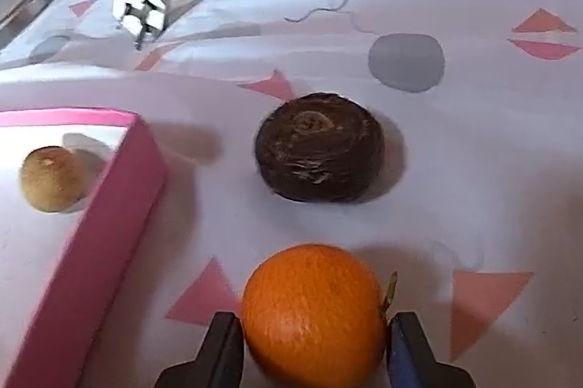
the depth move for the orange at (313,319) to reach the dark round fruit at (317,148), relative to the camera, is farther
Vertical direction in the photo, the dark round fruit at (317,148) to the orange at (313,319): down.
